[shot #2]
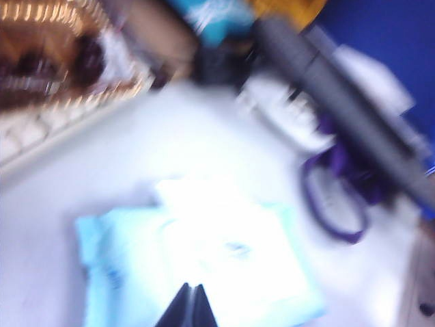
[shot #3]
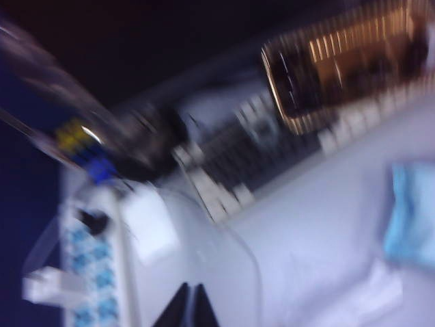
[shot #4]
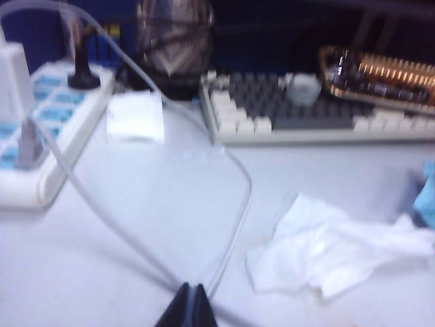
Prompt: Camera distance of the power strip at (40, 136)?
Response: About 0.269 m.

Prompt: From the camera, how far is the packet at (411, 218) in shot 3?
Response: Close to 0.371 m.

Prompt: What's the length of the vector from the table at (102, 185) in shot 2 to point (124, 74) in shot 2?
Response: It's about 0.112 m.

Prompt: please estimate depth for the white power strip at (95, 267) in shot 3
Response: It's about 0.478 m away.

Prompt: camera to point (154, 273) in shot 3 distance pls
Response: It's roughly 0.481 m from the lens.

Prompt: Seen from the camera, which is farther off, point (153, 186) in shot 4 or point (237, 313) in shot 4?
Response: It would be point (153, 186) in shot 4.

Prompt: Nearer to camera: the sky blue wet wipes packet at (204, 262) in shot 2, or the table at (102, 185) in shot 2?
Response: It's the sky blue wet wipes packet.

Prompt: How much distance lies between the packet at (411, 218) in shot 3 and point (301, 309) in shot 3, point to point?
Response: Estimated: 0.177 m.

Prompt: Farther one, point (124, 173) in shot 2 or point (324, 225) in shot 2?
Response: It's point (324, 225) in shot 2.

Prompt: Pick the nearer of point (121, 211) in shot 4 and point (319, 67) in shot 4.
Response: Point (121, 211) in shot 4 is nearer.

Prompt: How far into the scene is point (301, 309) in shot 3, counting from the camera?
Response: Looks like 0.398 m.

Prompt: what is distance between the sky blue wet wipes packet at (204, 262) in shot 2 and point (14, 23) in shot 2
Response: My estimate is 0.266 m.

